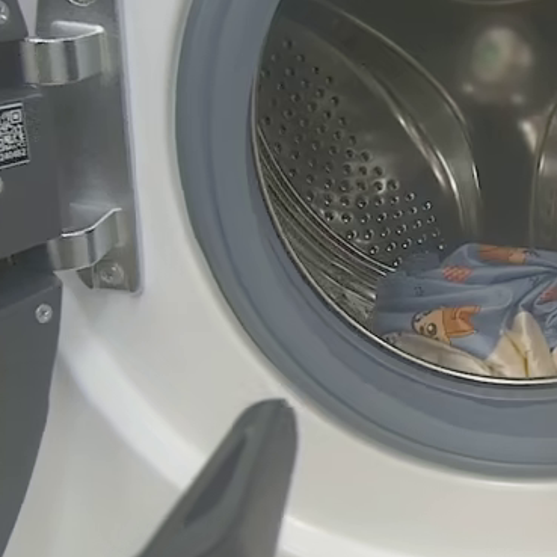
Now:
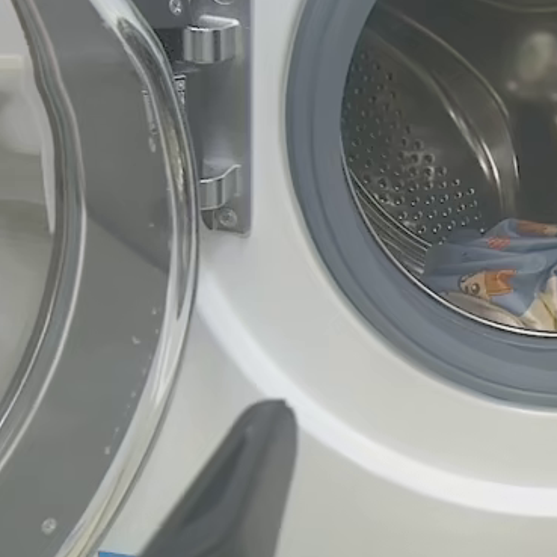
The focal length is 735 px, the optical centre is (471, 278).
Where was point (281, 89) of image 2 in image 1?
[168, 112]
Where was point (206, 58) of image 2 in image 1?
[56, 77]
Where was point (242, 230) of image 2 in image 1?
[131, 286]
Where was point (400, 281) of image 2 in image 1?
[336, 337]
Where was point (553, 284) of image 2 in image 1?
[521, 320]
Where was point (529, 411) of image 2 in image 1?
[497, 482]
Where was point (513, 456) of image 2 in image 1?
[481, 533]
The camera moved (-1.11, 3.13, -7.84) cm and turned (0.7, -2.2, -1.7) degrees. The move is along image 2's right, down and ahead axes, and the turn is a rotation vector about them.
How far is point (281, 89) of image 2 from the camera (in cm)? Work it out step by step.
In image 1: (168, 112)
Lens distortion: small
With the camera's turn undone = (168, 112) rotated by (-0.7, 2.2, 1.7) degrees = (206, 115)
Parallax in x = 206 - 281 = -75 px
Pixels from centre = 206 - 471 = -265 px
Depth = (focal length * move right - pixels from centre * move ahead) / parallax = (735 * (-1.11) - (-265) * (-7.84)) / (-75) = (-815.85 - 2077.6) / (-75) = -2893.45 / (-75) = 38.6 cm
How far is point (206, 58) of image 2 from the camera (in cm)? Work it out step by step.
In image 1: (56, 77)
Lens distortion: small
With the camera's turn undone = (56, 77) rotated by (-0.7, 2.2, 1.7) degrees = (100, 79)
Parallax in x = 100 - 206 = -106 px
Pixels from centre = 100 - 471 = -371 px
Depth = (focal length * move right - pixels from centre * move ahead) / parallax = (735 * (-1.11) - (-371) * (-7.84)) / (-106) = (-815.85 - 2908.64) / (-106) = -3724.49 / (-106) = 35.1 cm
